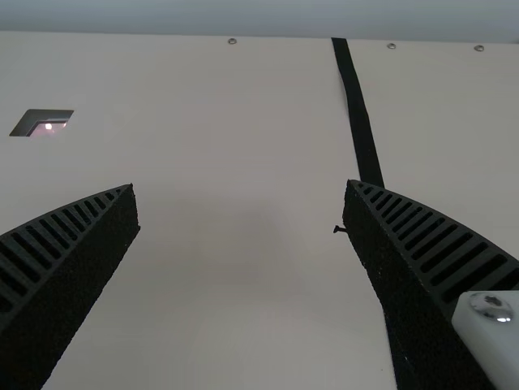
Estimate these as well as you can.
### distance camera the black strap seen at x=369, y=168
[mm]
351

